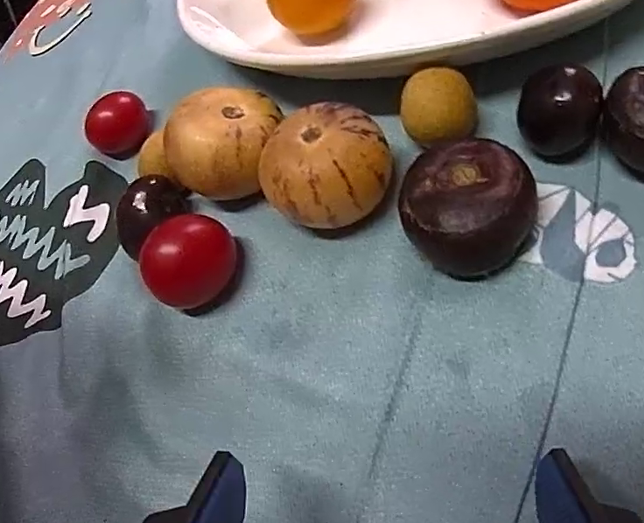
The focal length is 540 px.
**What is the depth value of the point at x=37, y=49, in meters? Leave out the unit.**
0.378

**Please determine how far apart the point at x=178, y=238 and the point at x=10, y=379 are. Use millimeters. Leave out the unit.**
113

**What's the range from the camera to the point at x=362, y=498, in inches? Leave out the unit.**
5.2

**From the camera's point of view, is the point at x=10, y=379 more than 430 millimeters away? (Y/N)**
N

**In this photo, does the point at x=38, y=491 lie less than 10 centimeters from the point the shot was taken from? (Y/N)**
N

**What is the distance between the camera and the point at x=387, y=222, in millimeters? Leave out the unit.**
171

